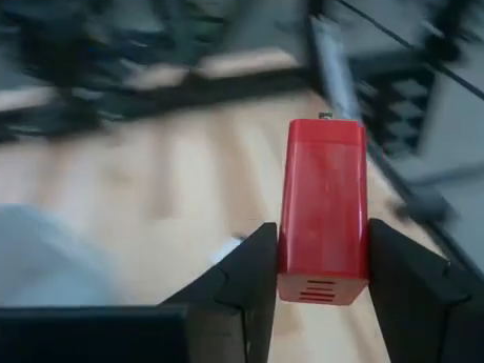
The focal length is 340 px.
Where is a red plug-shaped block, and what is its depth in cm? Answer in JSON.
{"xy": [324, 212], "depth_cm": 10.4}
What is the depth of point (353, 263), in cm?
9.7
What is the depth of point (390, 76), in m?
0.580
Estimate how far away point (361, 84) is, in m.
0.584
